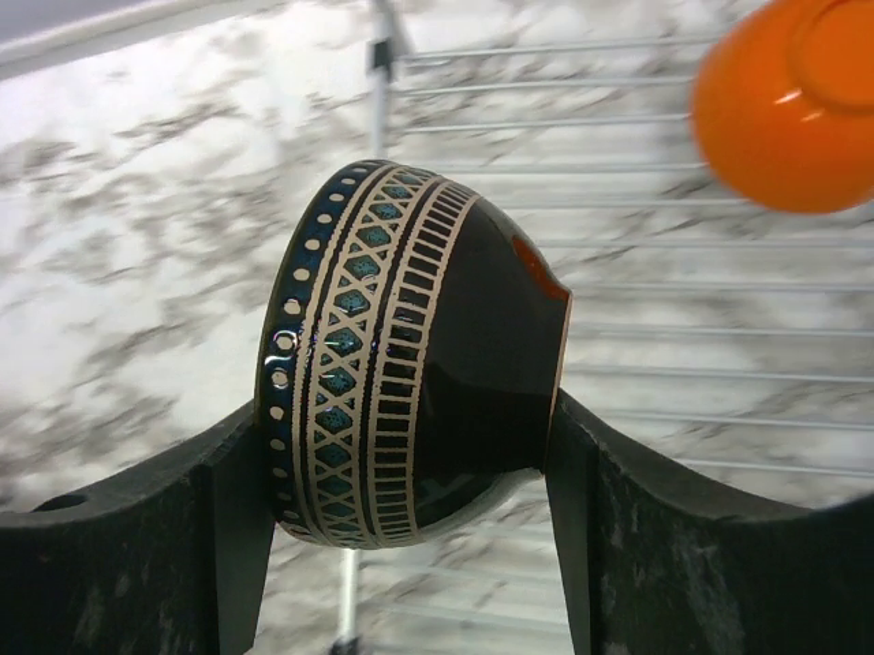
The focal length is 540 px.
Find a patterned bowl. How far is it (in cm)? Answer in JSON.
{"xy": [417, 319], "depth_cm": 11.1}
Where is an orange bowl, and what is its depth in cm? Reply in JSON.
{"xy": [784, 88], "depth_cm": 24.0}
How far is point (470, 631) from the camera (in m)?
0.339
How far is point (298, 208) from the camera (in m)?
0.384
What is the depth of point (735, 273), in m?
0.326
